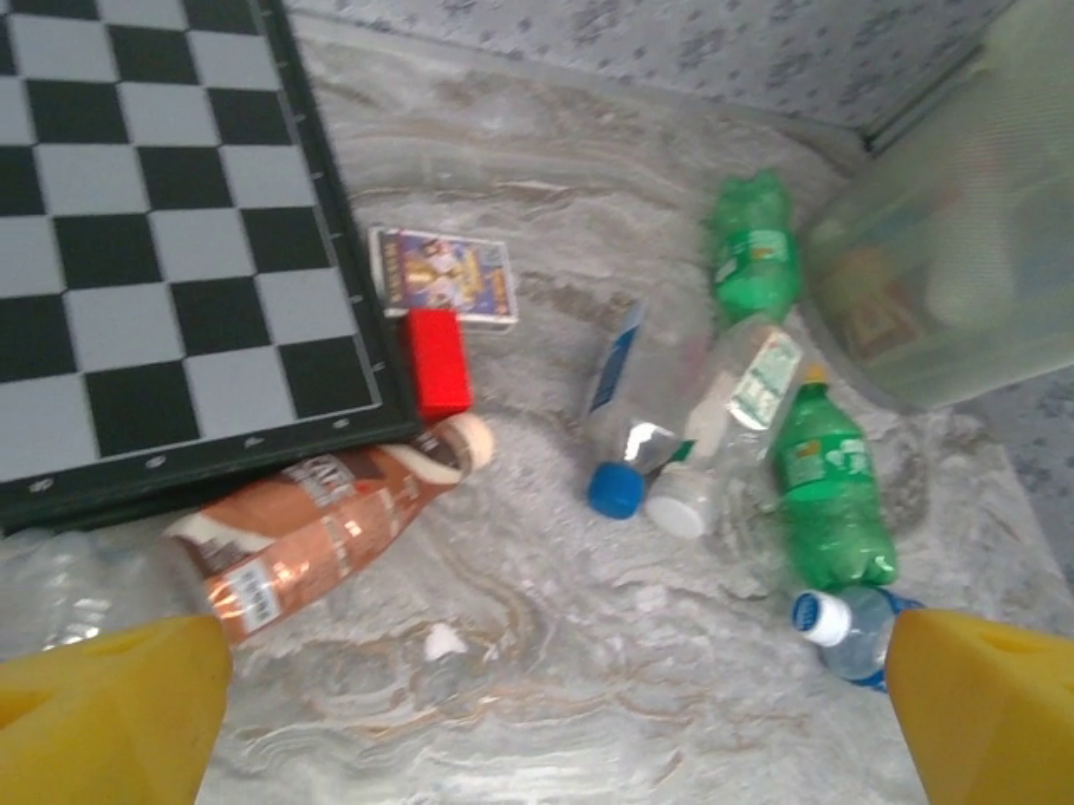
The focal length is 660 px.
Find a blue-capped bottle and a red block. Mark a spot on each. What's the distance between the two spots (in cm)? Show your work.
Blue-capped bottle: pixel (851, 624), depth ≈ 40.6 cm
Red block: pixel (430, 331), depth ≈ 37.1 cm
Gap across the image ≈ 31.1 cm
Depth gap = 40.6 - 37.1 = 3.5 cm
Distance = sqrt(gap across the image^2 + depth gap^2) = sqrt(31.1^2 + 3.5^2) = 31.3 cm
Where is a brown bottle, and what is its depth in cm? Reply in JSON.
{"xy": [281, 540], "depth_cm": 26.7}
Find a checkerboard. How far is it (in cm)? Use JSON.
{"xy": [192, 326], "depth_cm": 30.4}
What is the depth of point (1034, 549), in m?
0.592
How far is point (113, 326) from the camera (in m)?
0.289
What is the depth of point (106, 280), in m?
0.295
